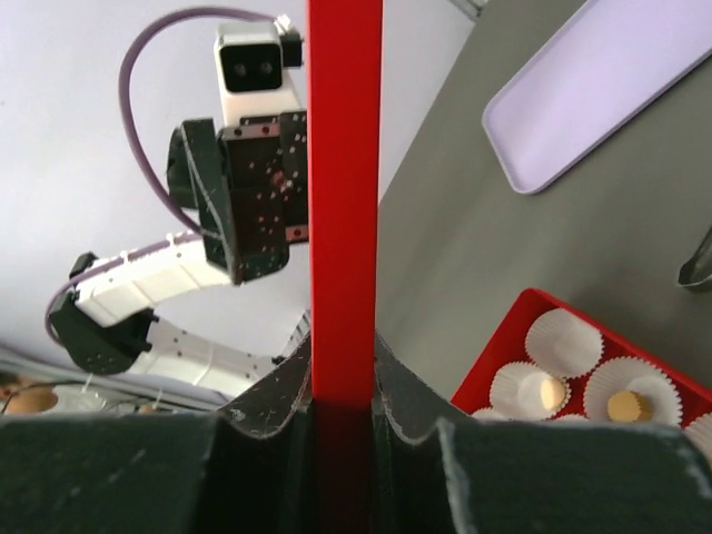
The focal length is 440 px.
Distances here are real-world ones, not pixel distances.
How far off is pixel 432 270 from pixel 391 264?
12.0 cm

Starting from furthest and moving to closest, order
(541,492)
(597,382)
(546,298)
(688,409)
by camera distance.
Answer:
(546,298), (597,382), (688,409), (541,492)

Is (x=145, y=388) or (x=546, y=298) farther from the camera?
(x=145, y=388)

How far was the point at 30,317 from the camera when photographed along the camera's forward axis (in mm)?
807

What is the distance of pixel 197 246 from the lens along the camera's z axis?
17.69 inches

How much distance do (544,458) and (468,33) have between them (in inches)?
40.66

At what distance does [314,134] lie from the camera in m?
0.082

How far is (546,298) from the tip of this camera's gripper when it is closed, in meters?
0.323

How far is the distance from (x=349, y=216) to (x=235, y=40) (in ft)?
0.841

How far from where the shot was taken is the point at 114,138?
75.4 centimetres

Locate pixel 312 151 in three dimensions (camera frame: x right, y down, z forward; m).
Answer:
(-0.008, -0.022, 0.082)

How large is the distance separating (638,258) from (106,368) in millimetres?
594

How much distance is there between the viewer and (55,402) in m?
0.835

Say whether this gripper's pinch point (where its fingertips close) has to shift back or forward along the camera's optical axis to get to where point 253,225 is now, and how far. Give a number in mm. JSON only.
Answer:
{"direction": "forward", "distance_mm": 181}

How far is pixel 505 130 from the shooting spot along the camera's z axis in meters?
0.637

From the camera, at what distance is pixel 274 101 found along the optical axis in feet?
1.073

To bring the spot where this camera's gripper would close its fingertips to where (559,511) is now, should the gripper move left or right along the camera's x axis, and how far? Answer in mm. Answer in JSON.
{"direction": "right", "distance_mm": 18}

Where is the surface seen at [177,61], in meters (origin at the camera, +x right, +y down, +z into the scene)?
(-0.311, -0.365, 0.753)

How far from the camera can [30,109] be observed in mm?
699

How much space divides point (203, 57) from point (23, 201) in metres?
0.397

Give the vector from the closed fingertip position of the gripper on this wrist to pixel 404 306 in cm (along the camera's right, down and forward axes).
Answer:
(8.2, 3.7, 55.2)

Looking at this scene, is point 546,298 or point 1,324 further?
point 1,324

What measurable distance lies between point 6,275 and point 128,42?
1.517 feet

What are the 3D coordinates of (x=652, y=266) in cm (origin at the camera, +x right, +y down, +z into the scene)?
(27.5, -0.4, 40.0)

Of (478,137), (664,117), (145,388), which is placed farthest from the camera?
(145,388)

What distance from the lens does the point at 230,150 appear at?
318 mm

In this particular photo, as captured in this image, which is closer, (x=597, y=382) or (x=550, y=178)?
(x=597, y=382)
